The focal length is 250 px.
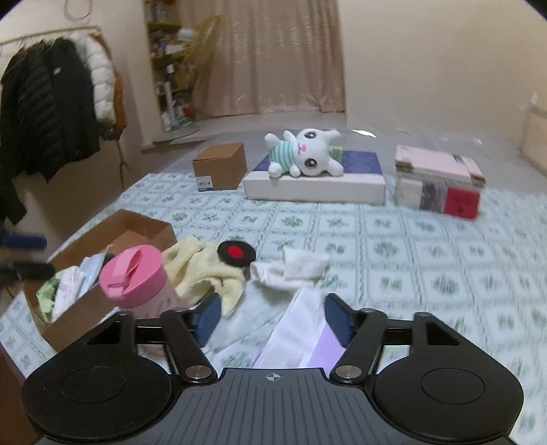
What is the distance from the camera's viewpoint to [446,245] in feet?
1.39

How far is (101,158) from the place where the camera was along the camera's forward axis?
1.40 m

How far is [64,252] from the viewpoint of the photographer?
0.44 metres

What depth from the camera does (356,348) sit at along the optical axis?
67mm

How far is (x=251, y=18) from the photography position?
154.9 cm

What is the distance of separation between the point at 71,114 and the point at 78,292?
3.017ft

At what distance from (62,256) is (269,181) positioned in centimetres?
53.5

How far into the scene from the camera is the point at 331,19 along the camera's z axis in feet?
4.55

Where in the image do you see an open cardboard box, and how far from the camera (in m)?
[137, 229], 0.565 m

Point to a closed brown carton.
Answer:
[221,166]

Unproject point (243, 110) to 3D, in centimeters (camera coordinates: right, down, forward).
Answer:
(-26.2, -112.1, 206.9)

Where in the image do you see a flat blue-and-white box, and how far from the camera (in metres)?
[315,188], 0.597 metres

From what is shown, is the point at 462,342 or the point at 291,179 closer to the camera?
the point at 462,342

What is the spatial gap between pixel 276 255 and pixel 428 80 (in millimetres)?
1309

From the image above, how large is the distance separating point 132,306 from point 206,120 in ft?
7.27

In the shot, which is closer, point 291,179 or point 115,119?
point 291,179

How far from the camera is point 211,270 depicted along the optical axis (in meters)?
0.39

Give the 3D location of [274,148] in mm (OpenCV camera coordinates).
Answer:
(2, -217, 608)

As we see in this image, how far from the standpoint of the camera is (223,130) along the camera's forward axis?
5.231ft

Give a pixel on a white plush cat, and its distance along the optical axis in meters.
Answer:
(304,154), 0.575 meters
